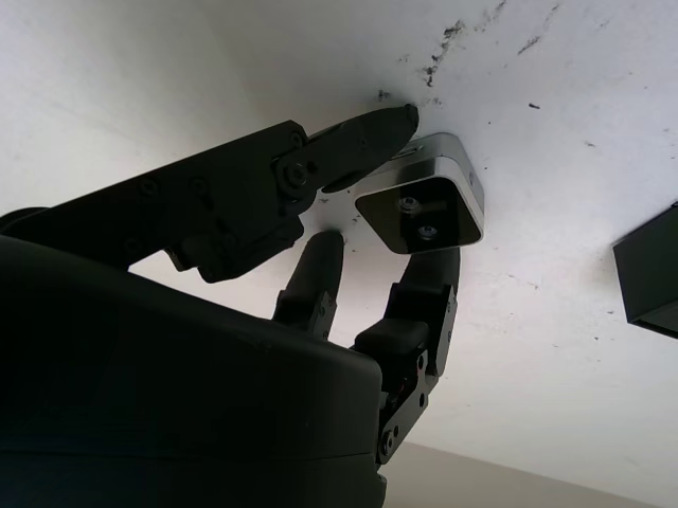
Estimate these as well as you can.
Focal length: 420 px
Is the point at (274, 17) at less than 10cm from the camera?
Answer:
Nope.
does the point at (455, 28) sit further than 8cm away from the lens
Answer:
Yep.
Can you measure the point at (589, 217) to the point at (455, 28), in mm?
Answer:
98mm.
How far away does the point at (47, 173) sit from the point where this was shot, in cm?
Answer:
22.7cm.
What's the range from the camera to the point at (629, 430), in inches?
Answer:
14.2in.
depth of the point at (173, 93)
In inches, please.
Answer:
6.5in.
